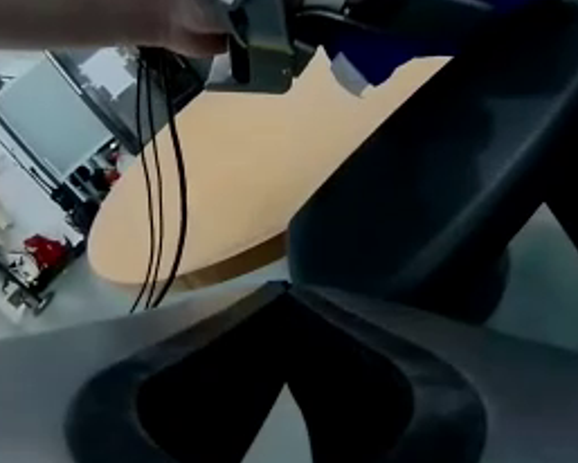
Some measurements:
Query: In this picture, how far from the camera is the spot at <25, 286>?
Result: 320.1cm
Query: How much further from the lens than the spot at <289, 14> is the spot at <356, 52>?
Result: 3.6cm
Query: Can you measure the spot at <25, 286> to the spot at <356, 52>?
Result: 417.9cm
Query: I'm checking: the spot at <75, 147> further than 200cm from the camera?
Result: yes
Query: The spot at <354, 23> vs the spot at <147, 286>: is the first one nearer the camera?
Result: yes
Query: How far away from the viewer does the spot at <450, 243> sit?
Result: 11.0cm
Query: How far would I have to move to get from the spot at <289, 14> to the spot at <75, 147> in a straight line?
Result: 416.6cm
